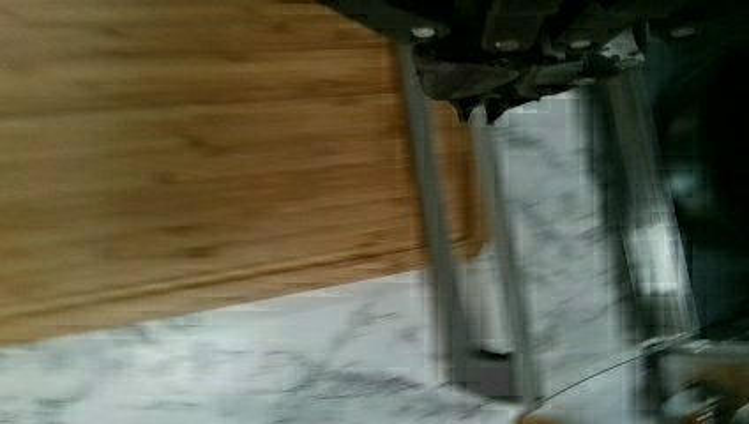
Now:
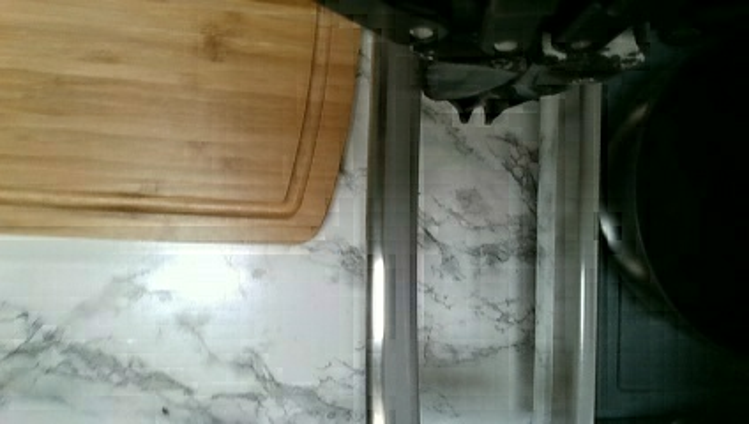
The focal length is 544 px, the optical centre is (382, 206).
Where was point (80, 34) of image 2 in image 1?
[306, 138]
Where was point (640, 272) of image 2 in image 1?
[714, 215]
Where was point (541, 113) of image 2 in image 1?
[595, 130]
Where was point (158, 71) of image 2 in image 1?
[362, 153]
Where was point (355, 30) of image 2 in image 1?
hidden
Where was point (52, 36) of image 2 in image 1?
[288, 143]
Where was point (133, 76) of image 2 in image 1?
[347, 161]
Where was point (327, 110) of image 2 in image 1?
[472, 156]
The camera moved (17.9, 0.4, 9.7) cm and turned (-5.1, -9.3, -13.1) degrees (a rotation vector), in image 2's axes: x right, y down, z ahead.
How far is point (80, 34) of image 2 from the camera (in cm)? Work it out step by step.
Same point in image 1: (306, 138)
Lens distortion: small
Corrected for the turn = (306, 138) rotated by (5.1, 9.3, 13.1) degrees = (417, 84)
Parallax in x = 417 - 80 = 337 px
Pixels from centre = 417 - 382 = 35 px
Depth = (focal length * move right - pixels from centre * move ahead) / parallax = (544 * 17.9 - 35 * 9.7) / 337 = (9737.6 - 339.5) / 337 = 9398.1 / 337 = 27.9 cm
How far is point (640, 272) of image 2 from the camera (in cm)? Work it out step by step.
Same point in image 1: (714, 215)
Lens distortion: small
Corrected for the turn = (714, 215) rotated by (5.1, 9.3, 13.1) degrees = (841, 260)
Parallax in x = 841 - 640 = 201 px
Pixels from centre = 841 - 382 = 459 px
Depth = (focal length * move right - pixels from centre * move ahead) / parallax = (544 * 17.9 - 459 * 9.7) / 201 = (9737.6 - 4452.3) / 201 = 5285.3 / 201 = 26.3 cm
